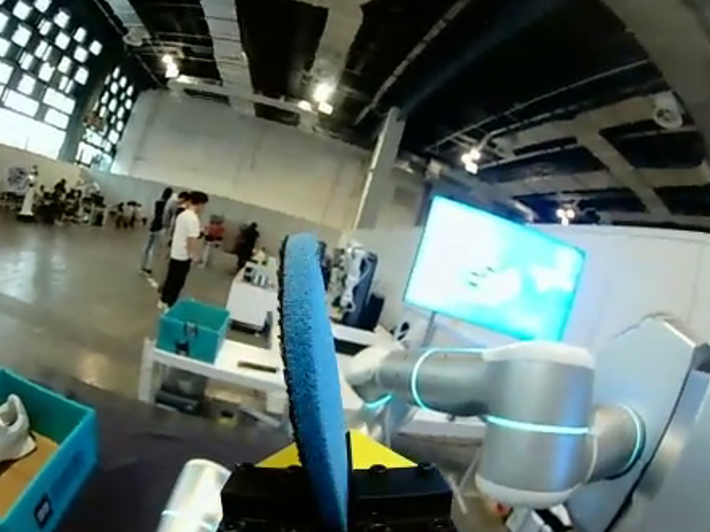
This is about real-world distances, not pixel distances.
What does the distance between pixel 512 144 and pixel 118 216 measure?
9038 mm

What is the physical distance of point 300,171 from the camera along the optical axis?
24.798 ft

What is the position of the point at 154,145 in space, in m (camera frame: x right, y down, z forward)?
(-4.961, -3.169, 7.155)

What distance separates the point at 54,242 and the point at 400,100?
290.00 inches

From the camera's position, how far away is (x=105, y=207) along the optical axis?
22.112ft

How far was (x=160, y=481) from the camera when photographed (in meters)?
0.55

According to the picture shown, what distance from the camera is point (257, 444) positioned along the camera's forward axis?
84.7 cm

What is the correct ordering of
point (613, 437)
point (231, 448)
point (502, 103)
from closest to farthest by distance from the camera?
point (613, 437) < point (231, 448) < point (502, 103)

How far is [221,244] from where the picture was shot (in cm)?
720.8

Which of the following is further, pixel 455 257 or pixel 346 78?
pixel 346 78

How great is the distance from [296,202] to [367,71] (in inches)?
130.56

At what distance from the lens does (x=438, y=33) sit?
404.4 centimetres

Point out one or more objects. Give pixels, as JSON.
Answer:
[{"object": "insole", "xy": [312, 440]}]

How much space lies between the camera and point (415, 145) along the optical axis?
24.317 ft

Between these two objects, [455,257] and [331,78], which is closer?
[455,257]

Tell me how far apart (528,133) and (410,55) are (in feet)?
8.61

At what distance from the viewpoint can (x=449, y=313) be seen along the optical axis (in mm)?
1921

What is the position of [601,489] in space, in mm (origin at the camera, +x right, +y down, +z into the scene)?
(412, 345, 355)
